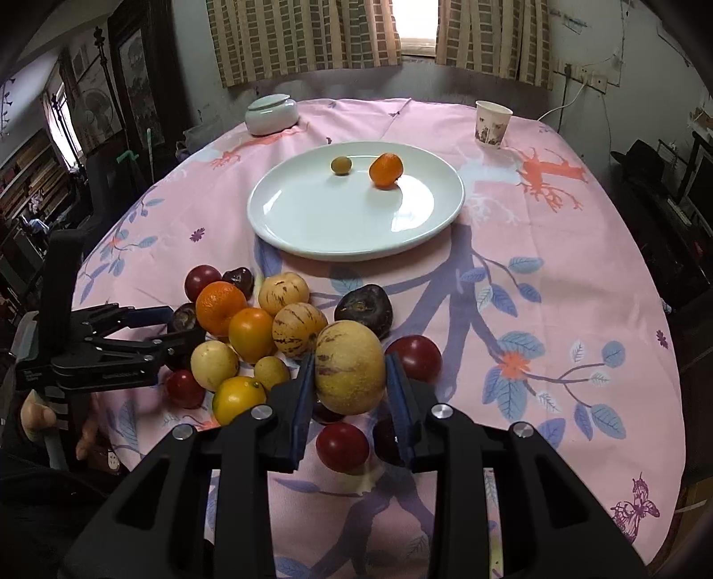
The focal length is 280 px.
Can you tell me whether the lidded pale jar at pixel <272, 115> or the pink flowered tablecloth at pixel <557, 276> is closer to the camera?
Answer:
pink flowered tablecloth
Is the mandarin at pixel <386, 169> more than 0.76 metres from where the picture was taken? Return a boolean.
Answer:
False
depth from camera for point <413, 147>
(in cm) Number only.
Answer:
35.1
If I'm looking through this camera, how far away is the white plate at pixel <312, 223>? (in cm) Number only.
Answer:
30.2
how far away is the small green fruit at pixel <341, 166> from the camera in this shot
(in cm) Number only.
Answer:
35.5
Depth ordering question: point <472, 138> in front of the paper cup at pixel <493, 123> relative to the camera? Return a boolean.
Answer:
False
